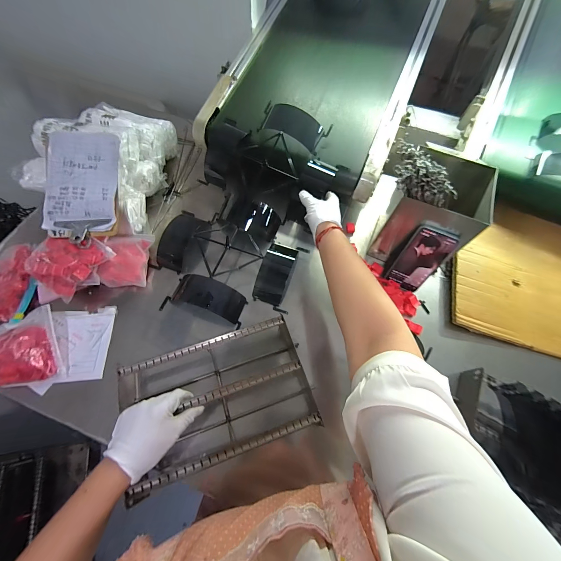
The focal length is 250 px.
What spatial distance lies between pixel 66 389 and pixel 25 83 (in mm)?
1508

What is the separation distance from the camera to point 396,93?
2.143 ft

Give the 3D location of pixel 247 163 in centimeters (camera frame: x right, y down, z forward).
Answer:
(-7.7, -27.1, 58.5)

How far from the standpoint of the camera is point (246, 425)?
0.512 m

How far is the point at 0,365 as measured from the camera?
0.440 m

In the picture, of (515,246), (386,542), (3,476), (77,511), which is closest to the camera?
(386,542)

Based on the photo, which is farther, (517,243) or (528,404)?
(517,243)

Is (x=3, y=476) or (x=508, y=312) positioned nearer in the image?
(x=508, y=312)

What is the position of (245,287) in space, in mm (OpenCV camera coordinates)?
(-79, 17, 577)

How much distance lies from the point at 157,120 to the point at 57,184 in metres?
0.319

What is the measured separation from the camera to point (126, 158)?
1.874ft

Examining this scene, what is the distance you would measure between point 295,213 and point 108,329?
0.479 metres

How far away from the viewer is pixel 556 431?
1.280 feet

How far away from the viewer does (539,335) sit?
0.551 m

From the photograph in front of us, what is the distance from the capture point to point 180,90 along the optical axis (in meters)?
1.580

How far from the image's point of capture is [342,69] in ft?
2.304

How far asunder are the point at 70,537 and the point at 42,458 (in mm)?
891

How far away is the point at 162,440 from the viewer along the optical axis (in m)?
0.366

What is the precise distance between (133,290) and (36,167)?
32.3 centimetres

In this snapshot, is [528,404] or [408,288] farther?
[408,288]

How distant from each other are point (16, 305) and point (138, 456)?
426mm

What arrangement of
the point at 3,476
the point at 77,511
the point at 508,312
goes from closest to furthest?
1. the point at 77,511
2. the point at 508,312
3. the point at 3,476

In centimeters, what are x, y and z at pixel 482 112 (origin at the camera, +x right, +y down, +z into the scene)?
(52.1, -43.5, 65.4)
